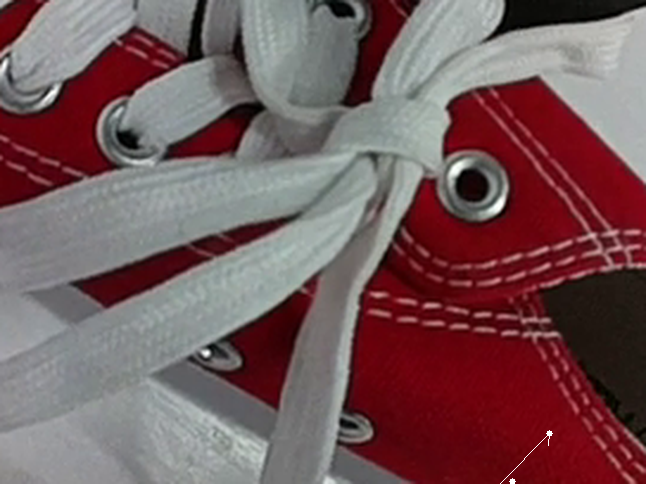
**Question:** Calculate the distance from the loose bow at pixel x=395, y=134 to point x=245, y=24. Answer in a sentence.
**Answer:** They're about 2.6 cm apart.

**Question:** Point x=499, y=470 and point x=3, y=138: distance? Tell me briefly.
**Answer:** Around 8.0 cm, point to point.

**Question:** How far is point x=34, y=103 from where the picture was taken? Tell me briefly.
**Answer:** 9.6 cm from the camera.

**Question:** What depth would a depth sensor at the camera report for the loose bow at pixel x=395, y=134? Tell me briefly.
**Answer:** Approximately 9.4 cm.

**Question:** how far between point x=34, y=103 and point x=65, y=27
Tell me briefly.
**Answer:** Estimated: 1.0 cm.

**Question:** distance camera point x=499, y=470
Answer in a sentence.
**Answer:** The depth is 10.9 cm.

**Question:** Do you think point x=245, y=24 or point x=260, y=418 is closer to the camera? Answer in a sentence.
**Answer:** It looks like point x=245, y=24 is nearer.

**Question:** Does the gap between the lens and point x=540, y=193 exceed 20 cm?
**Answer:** no

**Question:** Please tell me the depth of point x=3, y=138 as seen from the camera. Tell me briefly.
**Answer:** Maybe 9.7 cm.

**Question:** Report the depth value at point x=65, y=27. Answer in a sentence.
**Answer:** Point x=65, y=27 sits about 9.6 cm away.

